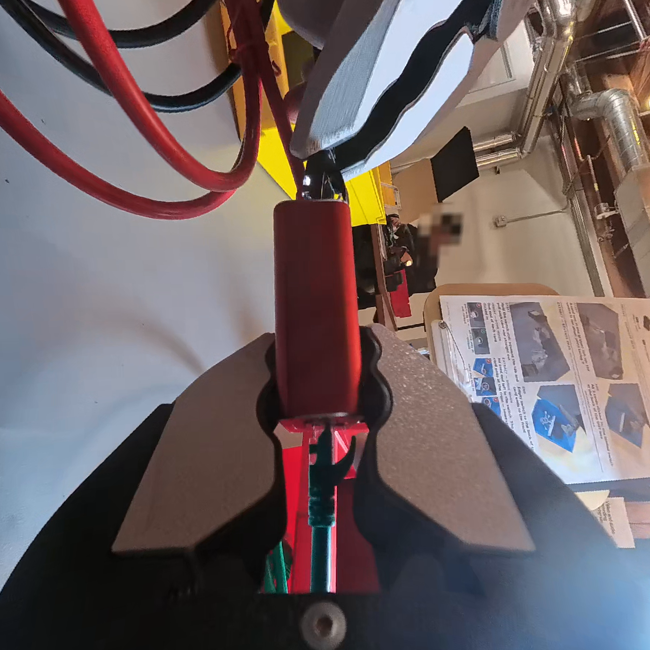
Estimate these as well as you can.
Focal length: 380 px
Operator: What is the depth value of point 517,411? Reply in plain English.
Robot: I'd say 52.9 cm.
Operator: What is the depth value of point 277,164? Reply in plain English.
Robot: I'd say 38.2 cm.
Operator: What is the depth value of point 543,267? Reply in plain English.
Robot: I'd say 469.8 cm.
